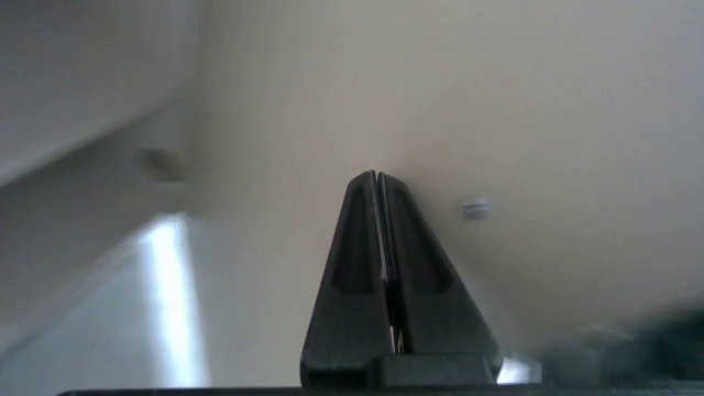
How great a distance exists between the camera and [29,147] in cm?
27.4

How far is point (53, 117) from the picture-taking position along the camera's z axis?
286mm

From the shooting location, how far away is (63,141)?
296mm

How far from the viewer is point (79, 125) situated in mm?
305
